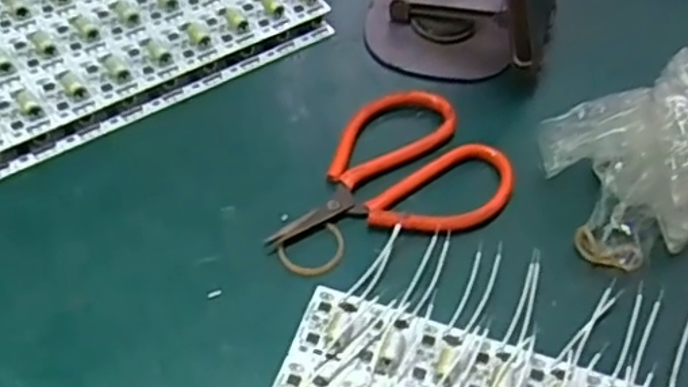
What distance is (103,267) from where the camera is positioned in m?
0.32

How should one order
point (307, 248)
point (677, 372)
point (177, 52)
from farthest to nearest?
point (177, 52) > point (307, 248) > point (677, 372)

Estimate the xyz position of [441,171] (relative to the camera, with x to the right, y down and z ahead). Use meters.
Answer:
(0.046, -0.010, 0.355)

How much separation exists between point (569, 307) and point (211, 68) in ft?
0.70

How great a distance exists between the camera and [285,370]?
11.58 inches

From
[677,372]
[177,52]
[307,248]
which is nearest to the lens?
[677,372]

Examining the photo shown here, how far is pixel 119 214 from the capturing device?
338mm

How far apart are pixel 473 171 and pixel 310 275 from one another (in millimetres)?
97

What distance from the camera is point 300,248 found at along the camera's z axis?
331mm

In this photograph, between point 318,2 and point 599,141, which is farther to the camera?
point 318,2

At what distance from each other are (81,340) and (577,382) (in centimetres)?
19.6

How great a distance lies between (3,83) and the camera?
14.47 inches

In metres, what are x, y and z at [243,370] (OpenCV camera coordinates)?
(-0.039, 0.069, 0.294)

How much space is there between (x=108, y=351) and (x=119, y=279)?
32mm

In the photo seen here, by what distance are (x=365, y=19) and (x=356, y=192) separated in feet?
0.41

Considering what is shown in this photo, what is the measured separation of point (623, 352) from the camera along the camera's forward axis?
0.30m

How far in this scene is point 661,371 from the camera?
0.964 ft

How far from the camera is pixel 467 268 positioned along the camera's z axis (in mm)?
323

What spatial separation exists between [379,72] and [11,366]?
225 mm

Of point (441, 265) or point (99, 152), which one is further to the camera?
point (99, 152)

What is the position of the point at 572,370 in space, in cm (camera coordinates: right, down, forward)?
(9.1, 7.0, 29.5)

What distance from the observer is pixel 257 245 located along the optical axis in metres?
0.33

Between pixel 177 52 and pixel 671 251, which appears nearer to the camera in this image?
pixel 671 251
